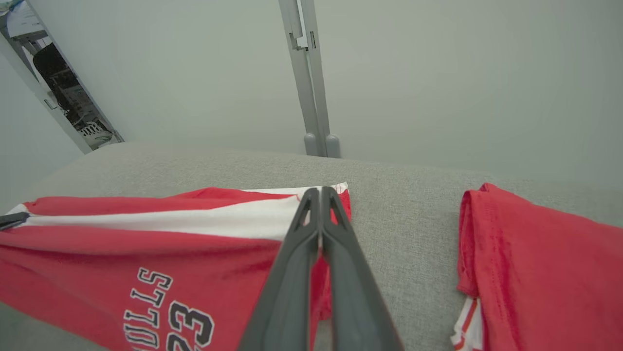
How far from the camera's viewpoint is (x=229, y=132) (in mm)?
853

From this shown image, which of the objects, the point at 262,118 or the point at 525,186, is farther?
the point at 262,118

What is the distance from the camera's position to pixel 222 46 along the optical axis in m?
0.649

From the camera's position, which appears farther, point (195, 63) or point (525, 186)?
point (195, 63)

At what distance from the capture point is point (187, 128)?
0.928 meters

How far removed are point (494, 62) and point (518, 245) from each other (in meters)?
0.428

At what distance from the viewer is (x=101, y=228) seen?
0.555 feet

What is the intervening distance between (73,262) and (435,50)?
0.610 metres

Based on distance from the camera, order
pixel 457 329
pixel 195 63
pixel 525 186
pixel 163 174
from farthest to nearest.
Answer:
1. pixel 195 63
2. pixel 163 174
3. pixel 525 186
4. pixel 457 329

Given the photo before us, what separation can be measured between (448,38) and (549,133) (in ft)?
0.984

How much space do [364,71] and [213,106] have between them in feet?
1.687

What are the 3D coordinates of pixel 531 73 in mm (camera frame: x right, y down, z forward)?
(421, -194, 438)

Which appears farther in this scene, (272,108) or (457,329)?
(272,108)

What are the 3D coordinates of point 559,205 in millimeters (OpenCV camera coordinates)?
(271, 33, 249)

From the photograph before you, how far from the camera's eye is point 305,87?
0.638 meters

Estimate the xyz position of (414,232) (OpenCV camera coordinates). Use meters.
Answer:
(0.107, 0.059, 0.246)

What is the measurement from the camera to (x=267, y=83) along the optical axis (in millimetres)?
671

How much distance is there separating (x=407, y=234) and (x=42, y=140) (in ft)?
3.773

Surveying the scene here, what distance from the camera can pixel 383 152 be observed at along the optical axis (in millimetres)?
670

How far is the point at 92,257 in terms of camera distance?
0.160 m

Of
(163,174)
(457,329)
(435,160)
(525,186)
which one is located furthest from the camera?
(435,160)

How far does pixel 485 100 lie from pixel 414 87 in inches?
5.78

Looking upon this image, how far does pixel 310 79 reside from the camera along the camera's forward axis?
0.619 m
